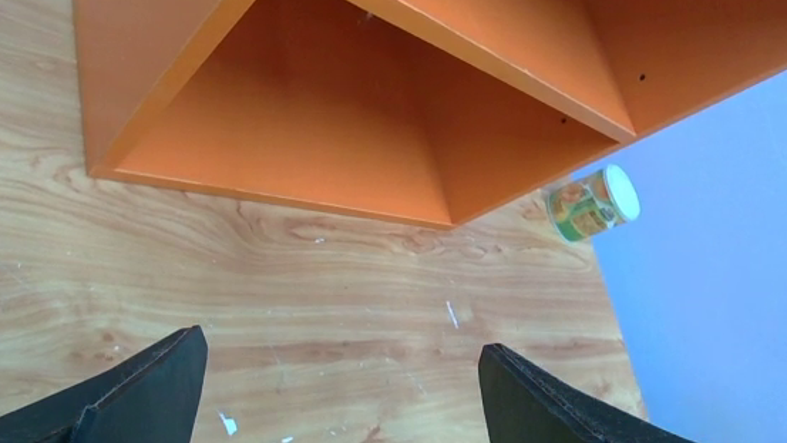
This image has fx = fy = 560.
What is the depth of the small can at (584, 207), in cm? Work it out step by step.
Actual span: about 10.6 cm
Edge pixels: (551, 222), (632, 188)
Span in the image = sqrt((632 - 551)^2 + (222 - 188)^2) = 88 px
Distance = focal length * actual span / span in the image = 560 * 10.6 / 88 = 67.5 cm
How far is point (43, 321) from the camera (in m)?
0.28
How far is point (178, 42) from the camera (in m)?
0.24
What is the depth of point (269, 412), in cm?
34.6
